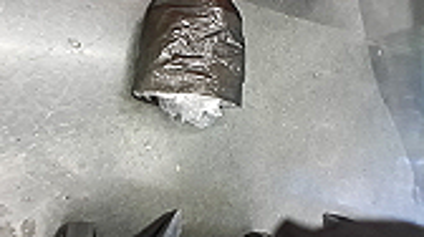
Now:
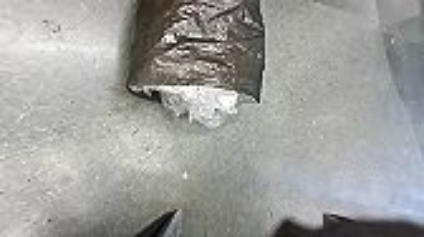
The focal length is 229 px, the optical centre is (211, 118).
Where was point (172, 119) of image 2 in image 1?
[169, 120]
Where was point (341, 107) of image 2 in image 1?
[325, 113]
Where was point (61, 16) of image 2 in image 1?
[82, 35]
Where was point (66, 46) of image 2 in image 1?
[85, 59]
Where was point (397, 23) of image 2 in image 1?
[383, 37]
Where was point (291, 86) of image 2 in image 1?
[276, 94]
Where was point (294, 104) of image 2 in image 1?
[278, 109]
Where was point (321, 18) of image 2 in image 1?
[306, 33]
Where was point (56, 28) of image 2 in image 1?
[77, 45]
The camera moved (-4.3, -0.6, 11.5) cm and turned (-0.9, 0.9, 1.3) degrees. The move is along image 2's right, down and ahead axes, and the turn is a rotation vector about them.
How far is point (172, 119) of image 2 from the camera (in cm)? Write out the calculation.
Same point in image 1: (169, 120)
Lens distortion: small
Without the rotation = (169, 120) rotated by (0.9, -0.9, -1.3) degrees = (165, 117)
Shift in x = 165 - 172 = -7 px, too small to triangulate
Depth by eye ≈ 59.2 cm
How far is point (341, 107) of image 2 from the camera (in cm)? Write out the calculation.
Same point in image 1: (325, 113)
Lens distortion: small
Without the rotation = (325, 113) rotated by (0.9, -0.9, -1.3) degrees = (320, 107)
Shift in x = 320 - 341 = -21 px
Pixels from centre = 320 - 211 = 109 px
Depth = (focal length × move right - pixels from centre × move ahead) / shift = (229 × (-4.3) - 109 × 11.5) / (-21) = (-984.7 - 1253.5) / (-21) = -2238.2 / (-21) = 106.6 cm
